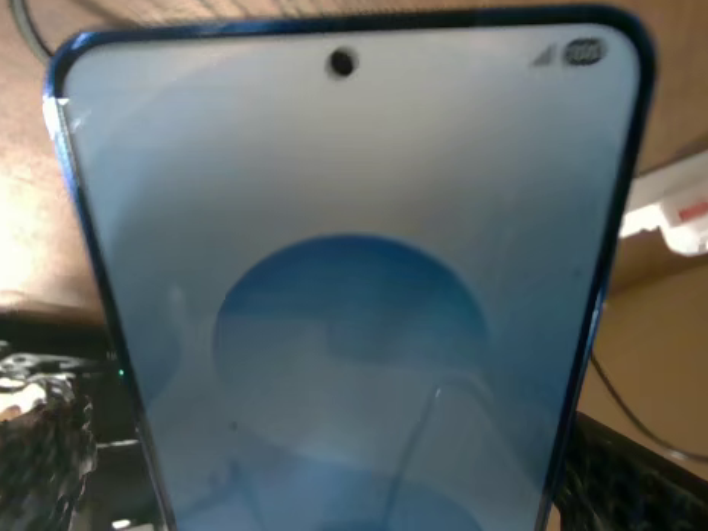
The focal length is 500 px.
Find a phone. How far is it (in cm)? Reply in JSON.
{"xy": [347, 175], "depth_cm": 6.4}
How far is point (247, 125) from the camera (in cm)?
6.1
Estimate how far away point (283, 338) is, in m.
0.076
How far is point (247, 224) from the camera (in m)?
0.067
